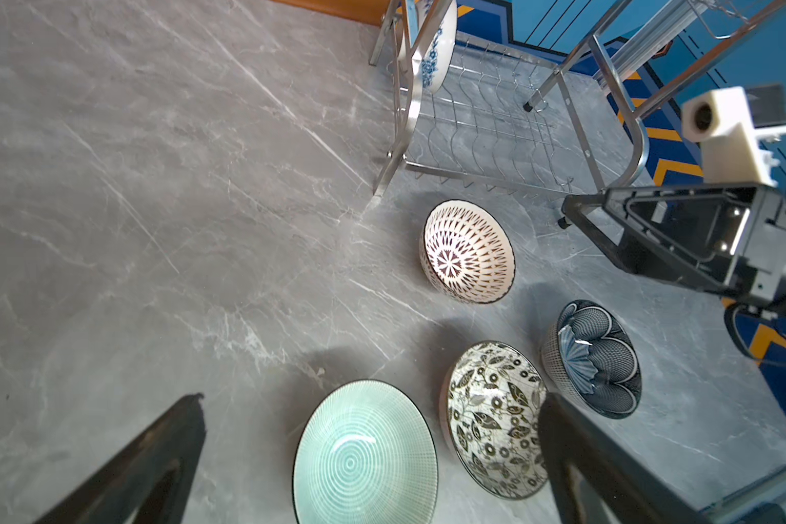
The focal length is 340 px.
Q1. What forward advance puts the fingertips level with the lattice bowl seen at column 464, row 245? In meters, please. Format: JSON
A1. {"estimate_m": 0.30}

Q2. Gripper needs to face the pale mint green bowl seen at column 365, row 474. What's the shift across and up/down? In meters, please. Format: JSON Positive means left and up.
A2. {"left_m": 0.01, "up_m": -0.23}

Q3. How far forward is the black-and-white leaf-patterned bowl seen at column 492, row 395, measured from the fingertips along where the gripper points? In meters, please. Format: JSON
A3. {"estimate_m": 0.18}

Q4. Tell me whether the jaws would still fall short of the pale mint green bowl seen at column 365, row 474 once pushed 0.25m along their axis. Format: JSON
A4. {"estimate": false}

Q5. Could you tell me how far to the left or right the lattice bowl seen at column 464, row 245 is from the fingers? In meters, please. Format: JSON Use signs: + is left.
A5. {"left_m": -0.11}

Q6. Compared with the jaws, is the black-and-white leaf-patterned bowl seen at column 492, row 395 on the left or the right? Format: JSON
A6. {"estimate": "right"}

